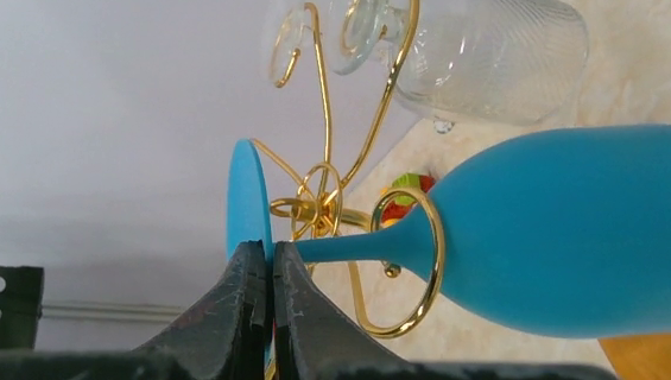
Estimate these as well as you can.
Distance of the spot at pixel x=114, y=46 from the lens?
Depth: 547 millimeters.
I'm trying to figure out if the spot at pixel x=592, y=184 or the spot at pixel x=292, y=127 is closer to the camera. Which?
The spot at pixel x=592, y=184.
checking depth order, the spot at pixel x=472, y=10 or the spot at pixel x=266, y=301 nearer the camera?
The spot at pixel x=266, y=301 is nearer the lens.
How far is the spot at pixel x=662, y=23 from where the picture was taken?
Roughly 471 millimeters from the viewpoint.
Find the depth of the spot at pixel x=549, y=69.
266 millimeters from the camera.
